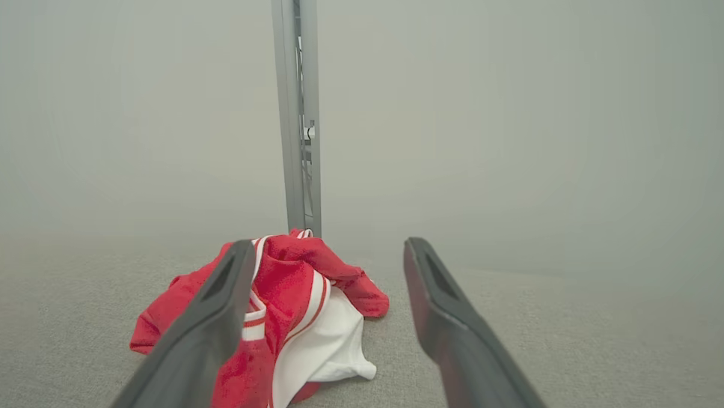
Q: Need the camera-distance difference: the surface at (606,34) minus the surface at (490,292). (Unit: cm) Use a full sentence.
A: With the surface at (490,292) set to zero depth, the surface at (606,34) sits at 18.5 centimetres.
Q: Tell me the distance from the viewpoint to the surface at (501,43). (Unit: cm) Use a full sentence.
A: The distance between the lens and the surface at (501,43) is 61.8 centimetres.
Q: I wonder if the surface at (704,337) is further away from the camera than the surface at (657,284). True or false?
A: false
Q: What's the range from the camera to the surface at (526,294) (cm)? Use a full sentence.
A: Looking through the camera, the surface at (526,294) is about 40.9 centimetres away.
Q: Tell me if the surface at (463,171) is nearer to the camera than 100 centimetres. True or false?
A: true
